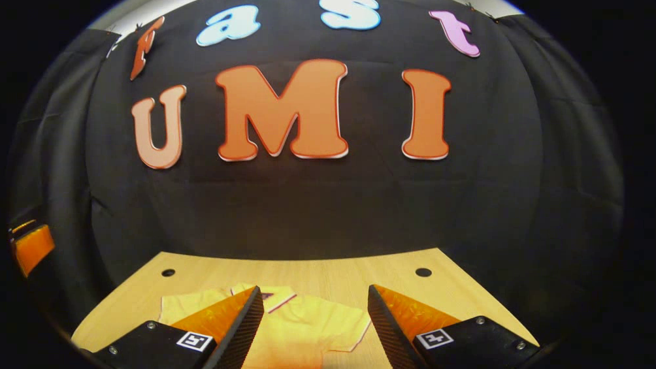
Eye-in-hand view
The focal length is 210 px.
(1) Is the point at <413, 117> at less than 100 centimeters from the camera? (Y/N)
Solution: Y
(2) closer to camera: the shirt at <296, 342> or the table at <349, 270>?
Solution: The shirt
(3) What's the camera's distance to the black cloth wall at <310, 198>?
Solution: 56.7 centimeters
(4) From the camera, how far is the point at <237, 234>?
Solution: 59.3 centimeters
(5) Depth estimate for the point at <351, 283>, please.
Solution: 50.7 centimeters
(6) Is the camera closer to the point at <238, 187> than to the point at <403, 243>? (Y/N)
Solution: Y
(7) How much distance separates the camera from the point at <393, 134>?
Solution: 51.9 centimeters
